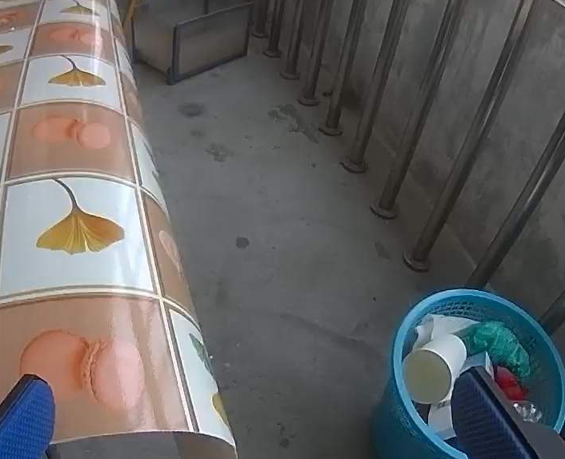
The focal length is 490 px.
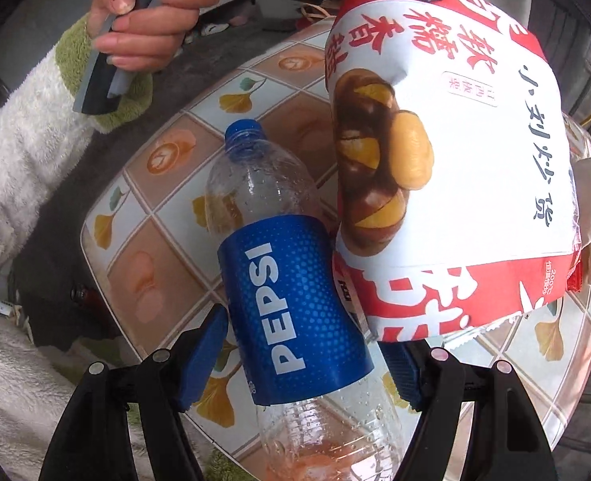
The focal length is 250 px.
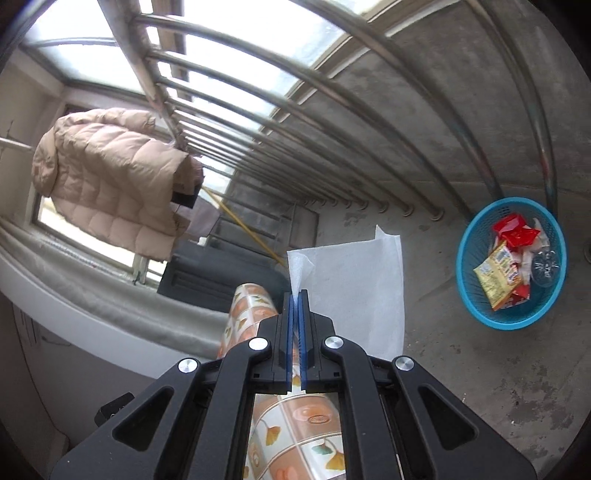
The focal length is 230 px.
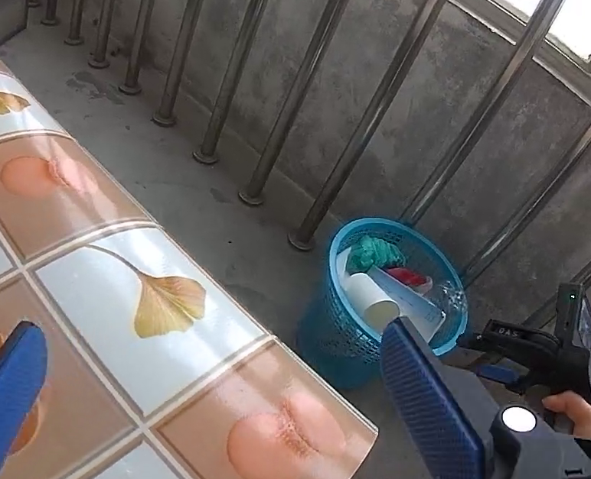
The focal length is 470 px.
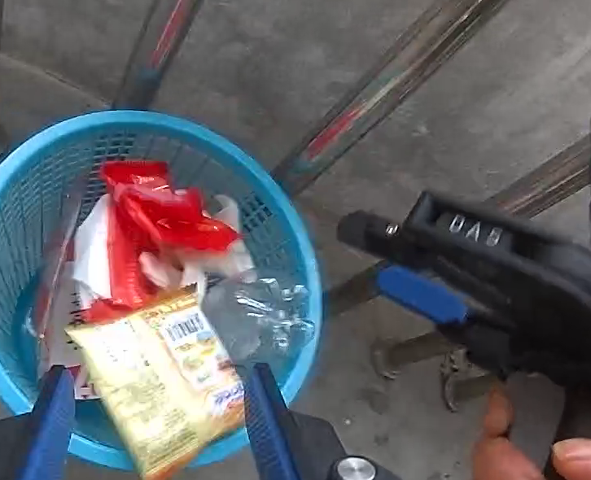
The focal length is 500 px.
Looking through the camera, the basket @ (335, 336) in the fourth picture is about six hundred eighty-five millimetres away.
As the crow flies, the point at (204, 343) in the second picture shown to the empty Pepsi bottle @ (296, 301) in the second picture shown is forty-four millimetres.
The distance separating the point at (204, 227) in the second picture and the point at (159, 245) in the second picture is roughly forty-seven millimetres.
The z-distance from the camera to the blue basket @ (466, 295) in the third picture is three hundred forty-two millimetres.
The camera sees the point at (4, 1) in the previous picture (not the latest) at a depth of nine hundred seventy-seven millimetres.
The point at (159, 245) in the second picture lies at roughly one hundred eighty-eight millimetres from the camera.
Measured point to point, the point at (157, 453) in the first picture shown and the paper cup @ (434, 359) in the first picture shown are four hundred seven millimetres apart.
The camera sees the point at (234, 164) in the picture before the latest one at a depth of one thousand eighty-nine millimetres.
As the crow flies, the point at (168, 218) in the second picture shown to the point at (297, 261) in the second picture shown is one hundred forty-six millimetres.
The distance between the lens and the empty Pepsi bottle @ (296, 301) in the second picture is one hundred three millimetres.
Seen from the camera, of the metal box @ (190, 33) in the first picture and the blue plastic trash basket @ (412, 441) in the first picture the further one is the metal box.
